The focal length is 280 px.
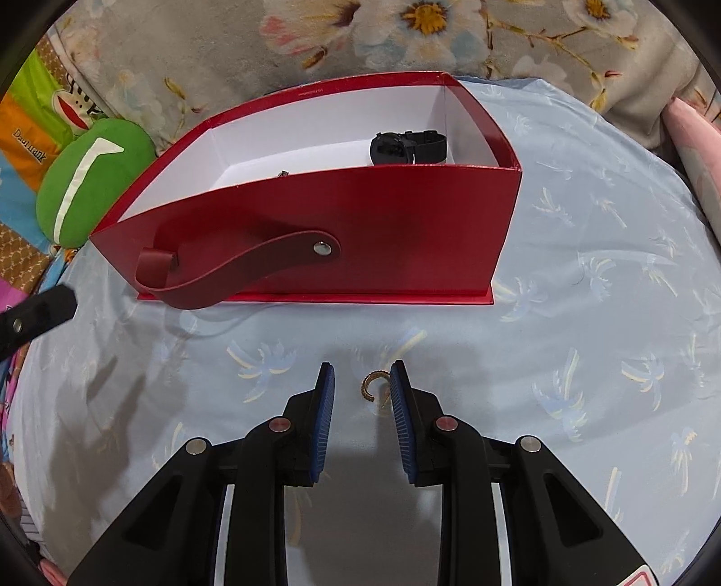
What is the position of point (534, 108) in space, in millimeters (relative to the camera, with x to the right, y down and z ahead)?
(256, -289, 278)

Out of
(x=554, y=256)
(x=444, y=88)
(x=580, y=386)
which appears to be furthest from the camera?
(x=444, y=88)

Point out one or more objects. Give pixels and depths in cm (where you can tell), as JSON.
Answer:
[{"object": "box", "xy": [361, 226], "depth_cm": 13.0}, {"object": "small gold ring", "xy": [372, 386]}]

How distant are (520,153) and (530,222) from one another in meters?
0.14

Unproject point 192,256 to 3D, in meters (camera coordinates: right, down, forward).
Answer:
(-0.115, -0.032, 0.162)

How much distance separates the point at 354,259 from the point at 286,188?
0.06m

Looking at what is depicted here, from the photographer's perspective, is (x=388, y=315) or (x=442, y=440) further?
(x=388, y=315)

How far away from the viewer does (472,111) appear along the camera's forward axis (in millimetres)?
161

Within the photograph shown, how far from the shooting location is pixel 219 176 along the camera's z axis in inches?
13.22

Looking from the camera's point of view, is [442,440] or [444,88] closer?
[442,440]

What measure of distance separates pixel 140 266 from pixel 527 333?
251 mm

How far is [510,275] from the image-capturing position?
172 mm

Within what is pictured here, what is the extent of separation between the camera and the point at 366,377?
148mm

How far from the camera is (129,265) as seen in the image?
0.18 metres

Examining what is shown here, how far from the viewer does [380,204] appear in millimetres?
118

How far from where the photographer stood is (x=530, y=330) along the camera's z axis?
5.77 inches

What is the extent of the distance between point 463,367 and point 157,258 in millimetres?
204

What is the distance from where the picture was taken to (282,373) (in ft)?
0.52
